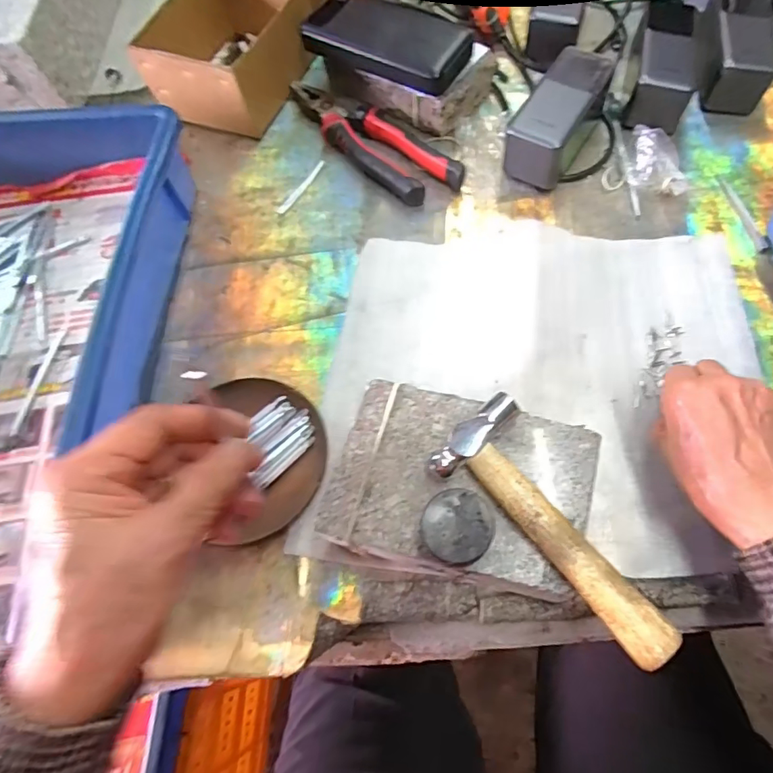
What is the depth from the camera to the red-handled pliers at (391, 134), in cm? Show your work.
Edges: (299, 83), (455, 192)
Physical size across the view ≈ 18.3 cm
Size in the image = √((455 - 299)² + (192 - 83)²) = 190 px
Focal length ≈ 500 px
Distance = focal length × physical size / size in the image = 500 × 18.3 / 190 = 48.2 cm
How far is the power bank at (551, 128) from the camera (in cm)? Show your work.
Edges: (594, 52), (517, 181)
Physical size across the view ≈ 14.0 cm
Size in the image = √((594 - 517)² + (181 - 52)²) = 150 px
Distance = focal length × physical size / size in the image = 500 × 14.0 / 150 = 46.7 cm
